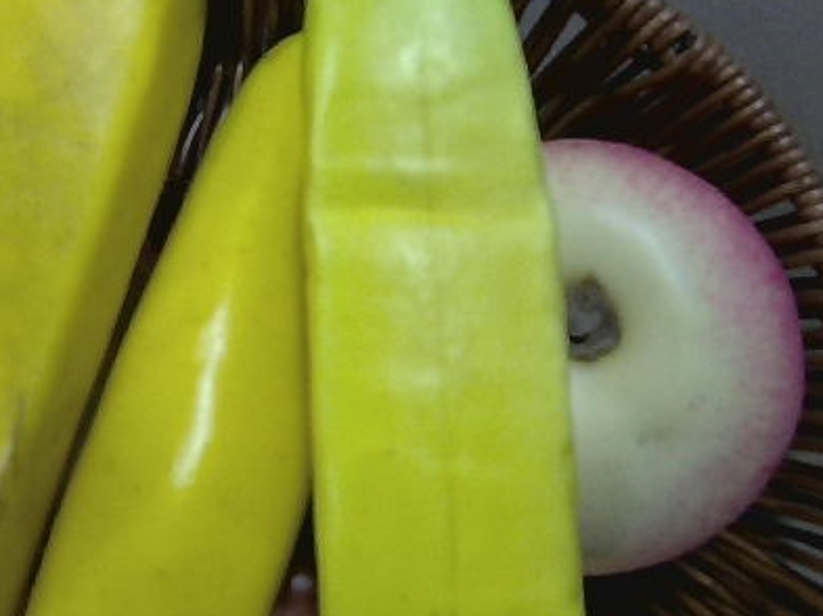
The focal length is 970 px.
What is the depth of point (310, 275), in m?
0.128
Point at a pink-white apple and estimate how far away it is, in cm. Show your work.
Pixel: (685, 346)
Opposite edges: (665, 160), (700, 544)
Size in pixels = √((700 − 665)² + (544 − 160)²) = 386 px
Physical size ≈ 6.6 cm
Depth = focal length × physical size / size in pixels = 970 × 6.6 / 386 = 16.6 cm
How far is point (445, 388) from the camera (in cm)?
12.2
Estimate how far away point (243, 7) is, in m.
0.217
